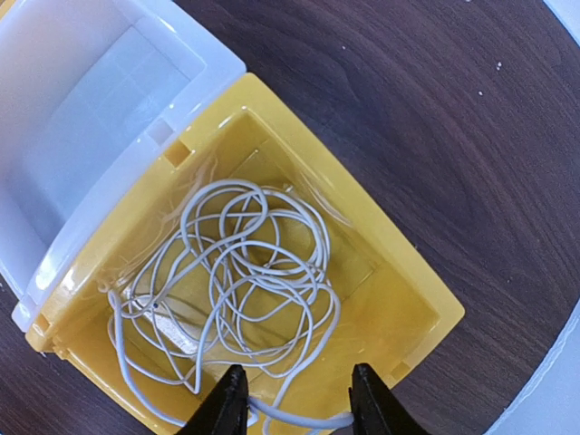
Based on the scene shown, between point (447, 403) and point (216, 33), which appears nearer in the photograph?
point (216, 33)

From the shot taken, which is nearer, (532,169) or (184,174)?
(184,174)

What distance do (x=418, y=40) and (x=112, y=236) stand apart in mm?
207

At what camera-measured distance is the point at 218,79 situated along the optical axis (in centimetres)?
9.0

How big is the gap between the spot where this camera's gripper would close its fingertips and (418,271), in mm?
55

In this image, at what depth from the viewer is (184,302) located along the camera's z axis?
6.64 inches

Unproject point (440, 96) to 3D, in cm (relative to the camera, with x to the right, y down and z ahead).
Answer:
(9.6, -7.8, 17.6)

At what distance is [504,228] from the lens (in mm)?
187

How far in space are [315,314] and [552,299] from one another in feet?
0.715

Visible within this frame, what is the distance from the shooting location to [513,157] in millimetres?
184

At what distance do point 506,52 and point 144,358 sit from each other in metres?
0.342

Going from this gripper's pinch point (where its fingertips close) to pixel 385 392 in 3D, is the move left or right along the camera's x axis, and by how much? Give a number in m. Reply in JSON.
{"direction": "right", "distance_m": 0.023}

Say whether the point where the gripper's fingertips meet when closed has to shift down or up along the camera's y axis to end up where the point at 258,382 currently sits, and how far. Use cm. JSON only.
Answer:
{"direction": "down", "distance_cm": 5.1}

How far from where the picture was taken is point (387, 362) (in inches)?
4.18

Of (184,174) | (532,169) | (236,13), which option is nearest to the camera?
(184,174)

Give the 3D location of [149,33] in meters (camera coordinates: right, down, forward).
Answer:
(-0.090, -0.113, 0.154)

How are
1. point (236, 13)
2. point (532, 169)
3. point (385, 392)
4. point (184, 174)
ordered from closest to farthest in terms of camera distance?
point (385, 392) → point (184, 174) → point (236, 13) → point (532, 169)

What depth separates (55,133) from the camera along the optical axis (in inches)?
6.09

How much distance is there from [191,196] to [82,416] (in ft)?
0.714

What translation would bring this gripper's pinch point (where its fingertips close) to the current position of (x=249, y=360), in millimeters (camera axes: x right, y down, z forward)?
(-29, 34, 81)

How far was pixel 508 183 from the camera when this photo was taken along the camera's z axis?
185 mm

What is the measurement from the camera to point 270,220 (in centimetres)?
16.9

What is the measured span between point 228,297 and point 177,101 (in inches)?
4.52

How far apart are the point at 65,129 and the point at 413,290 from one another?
214 millimetres

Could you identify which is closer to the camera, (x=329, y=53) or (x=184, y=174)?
(x=184, y=174)

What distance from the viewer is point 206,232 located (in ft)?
0.545

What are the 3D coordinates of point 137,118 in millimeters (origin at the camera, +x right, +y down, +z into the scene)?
(-93, -58, 160)
